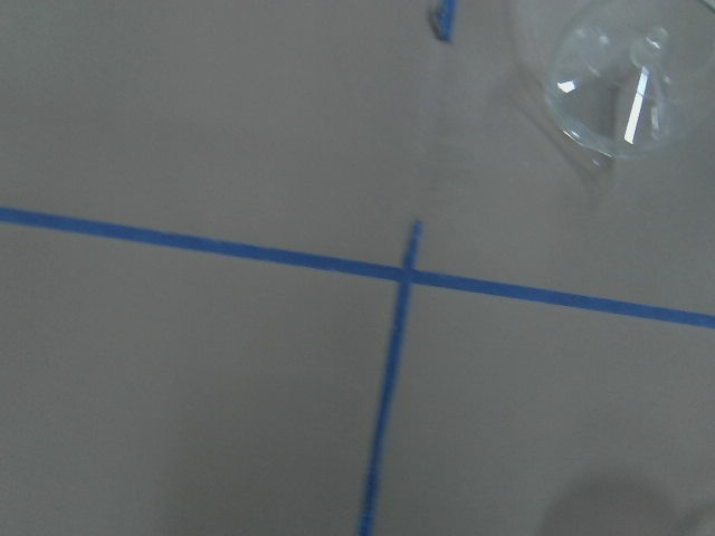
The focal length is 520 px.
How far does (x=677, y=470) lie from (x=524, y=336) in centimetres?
15.4

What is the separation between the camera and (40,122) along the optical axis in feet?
1.03

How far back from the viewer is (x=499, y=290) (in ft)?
1.18

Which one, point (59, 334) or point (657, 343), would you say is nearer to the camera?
point (59, 334)

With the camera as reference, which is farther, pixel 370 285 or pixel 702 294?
pixel 702 294

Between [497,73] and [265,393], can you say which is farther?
[497,73]

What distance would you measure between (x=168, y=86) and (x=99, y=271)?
124 mm

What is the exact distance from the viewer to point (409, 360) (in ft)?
1.15

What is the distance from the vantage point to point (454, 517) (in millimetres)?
349

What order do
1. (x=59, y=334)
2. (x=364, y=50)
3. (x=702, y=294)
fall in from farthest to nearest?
1. (x=702, y=294)
2. (x=364, y=50)
3. (x=59, y=334)

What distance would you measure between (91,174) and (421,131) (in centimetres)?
21.5

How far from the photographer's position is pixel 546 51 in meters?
0.37

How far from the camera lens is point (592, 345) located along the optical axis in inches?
14.54

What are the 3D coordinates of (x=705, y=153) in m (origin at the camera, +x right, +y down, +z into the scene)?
(0.263, -0.088, 0.390)

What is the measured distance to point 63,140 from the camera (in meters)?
0.32

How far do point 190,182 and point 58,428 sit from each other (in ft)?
0.56

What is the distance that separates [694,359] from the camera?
0.38 metres

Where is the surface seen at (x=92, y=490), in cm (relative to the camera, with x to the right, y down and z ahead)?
(-16.3, 13.6, 31.8)

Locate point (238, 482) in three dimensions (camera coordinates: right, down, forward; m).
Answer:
(-0.076, 0.136, 0.331)

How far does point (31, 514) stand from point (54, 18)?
30.3 centimetres

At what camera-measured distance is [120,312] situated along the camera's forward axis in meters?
0.32

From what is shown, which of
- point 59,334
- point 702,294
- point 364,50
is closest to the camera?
point 59,334

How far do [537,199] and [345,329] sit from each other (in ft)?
0.54
